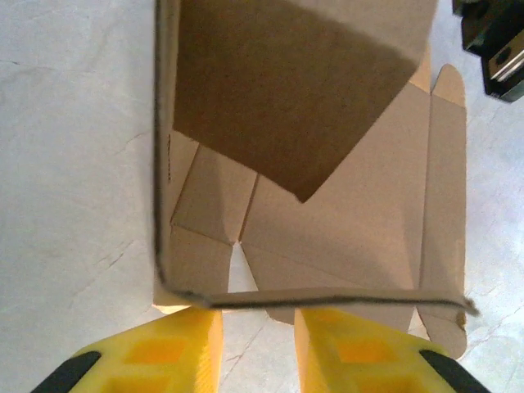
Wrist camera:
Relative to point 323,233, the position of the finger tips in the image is lower.
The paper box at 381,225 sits 163 millimetres from the gripper's fingertips.
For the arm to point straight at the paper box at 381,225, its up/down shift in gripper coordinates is 46 millimetres down.
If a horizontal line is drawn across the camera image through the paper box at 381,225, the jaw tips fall below it.
